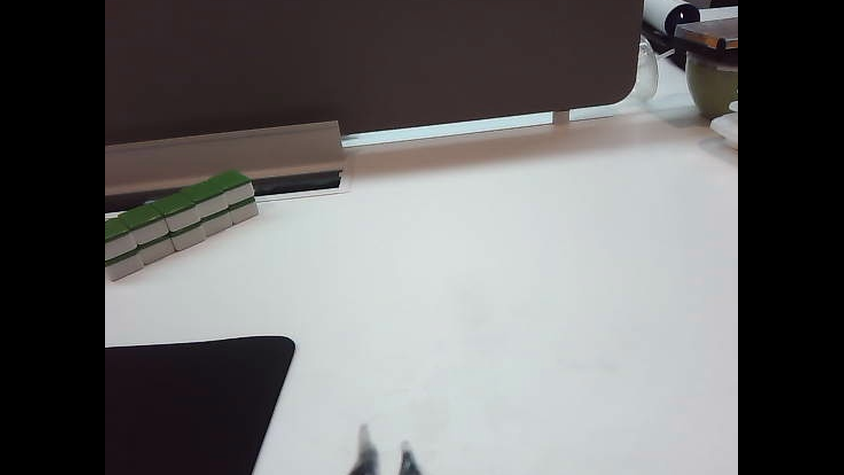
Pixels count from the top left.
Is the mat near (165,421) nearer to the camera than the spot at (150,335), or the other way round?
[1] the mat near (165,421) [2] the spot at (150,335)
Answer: [1] the mat near (165,421)
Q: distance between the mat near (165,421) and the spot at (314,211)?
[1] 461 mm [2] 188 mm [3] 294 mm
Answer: [3] 294 mm
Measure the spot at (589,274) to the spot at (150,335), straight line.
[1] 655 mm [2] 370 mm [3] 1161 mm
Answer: [2] 370 mm
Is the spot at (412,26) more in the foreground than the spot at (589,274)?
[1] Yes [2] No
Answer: [2] No
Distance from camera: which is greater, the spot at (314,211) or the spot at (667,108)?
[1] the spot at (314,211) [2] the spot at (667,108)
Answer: [2] the spot at (667,108)
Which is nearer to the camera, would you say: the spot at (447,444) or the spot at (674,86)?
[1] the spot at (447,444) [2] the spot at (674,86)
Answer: [1] the spot at (447,444)
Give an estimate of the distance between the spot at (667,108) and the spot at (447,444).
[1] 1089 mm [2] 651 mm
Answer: [2] 651 mm
